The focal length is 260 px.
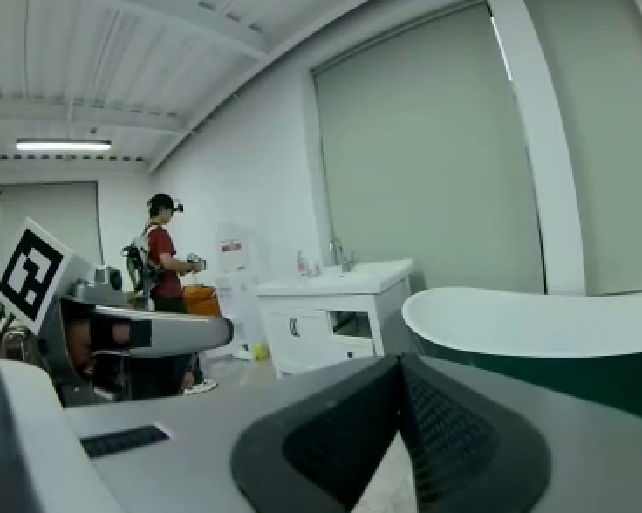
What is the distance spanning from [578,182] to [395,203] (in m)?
1.21

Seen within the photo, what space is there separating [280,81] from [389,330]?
2289mm

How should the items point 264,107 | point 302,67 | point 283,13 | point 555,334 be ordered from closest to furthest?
point 555,334 → point 283,13 → point 302,67 → point 264,107

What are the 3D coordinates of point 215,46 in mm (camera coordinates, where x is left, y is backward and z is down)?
(1084, -2021, -1820)

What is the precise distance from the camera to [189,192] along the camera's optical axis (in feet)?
11.90

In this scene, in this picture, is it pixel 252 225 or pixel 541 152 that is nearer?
pixel 541 152

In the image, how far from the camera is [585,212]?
0.96 meters

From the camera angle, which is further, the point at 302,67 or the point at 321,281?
the point at 302,67

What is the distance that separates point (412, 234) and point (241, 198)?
1828 mm

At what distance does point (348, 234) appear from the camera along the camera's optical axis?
2102 millimetres

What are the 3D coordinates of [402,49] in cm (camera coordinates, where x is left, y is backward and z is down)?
(-49.8, -153.0, -152.0)

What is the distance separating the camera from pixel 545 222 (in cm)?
103.1

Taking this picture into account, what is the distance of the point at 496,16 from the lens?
95.3cm

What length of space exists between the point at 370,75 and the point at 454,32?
70.7 centimetres

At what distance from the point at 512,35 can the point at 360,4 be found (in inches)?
44.09

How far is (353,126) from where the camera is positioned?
6.273 feet

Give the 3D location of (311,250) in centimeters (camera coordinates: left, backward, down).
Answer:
(7.9, -218.5, -4.8)

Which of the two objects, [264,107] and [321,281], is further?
[264,107]

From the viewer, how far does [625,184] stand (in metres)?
0.77

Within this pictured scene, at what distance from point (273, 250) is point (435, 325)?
1.69m

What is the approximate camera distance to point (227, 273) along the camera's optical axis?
8.510ft

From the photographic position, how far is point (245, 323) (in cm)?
255.8

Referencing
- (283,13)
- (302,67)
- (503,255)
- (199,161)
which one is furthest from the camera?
(199,161)
